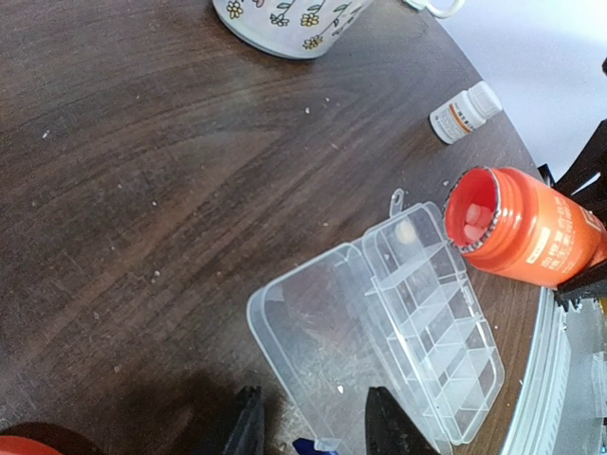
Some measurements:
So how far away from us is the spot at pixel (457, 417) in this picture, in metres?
0.140 metres
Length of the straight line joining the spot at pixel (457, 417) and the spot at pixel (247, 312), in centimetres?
12.5 centimetres
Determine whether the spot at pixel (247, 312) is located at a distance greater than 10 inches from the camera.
No
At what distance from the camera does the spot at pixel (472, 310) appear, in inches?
6.9 inches
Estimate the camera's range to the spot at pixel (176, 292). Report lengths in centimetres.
10.2 centimetres
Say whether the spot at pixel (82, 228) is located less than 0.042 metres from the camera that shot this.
No
